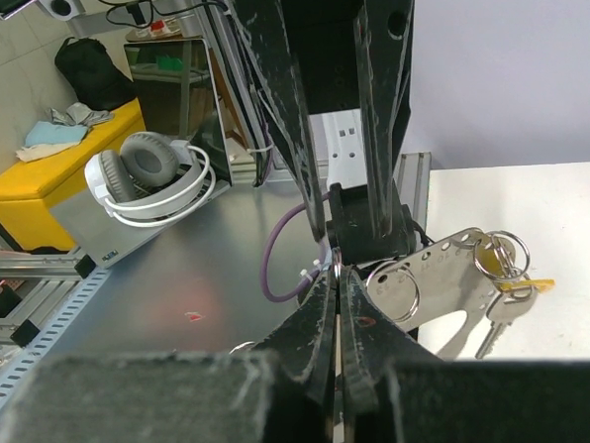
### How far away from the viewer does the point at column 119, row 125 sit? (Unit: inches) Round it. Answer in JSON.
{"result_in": 98}

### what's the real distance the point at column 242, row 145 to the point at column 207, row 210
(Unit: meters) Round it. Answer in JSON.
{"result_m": 0.13}

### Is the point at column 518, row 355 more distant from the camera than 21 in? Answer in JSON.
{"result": false}

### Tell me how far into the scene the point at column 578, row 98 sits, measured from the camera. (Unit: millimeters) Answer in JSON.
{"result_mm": 581}

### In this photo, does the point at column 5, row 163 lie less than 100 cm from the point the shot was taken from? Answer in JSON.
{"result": false}

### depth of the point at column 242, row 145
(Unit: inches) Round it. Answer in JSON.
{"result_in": 30}

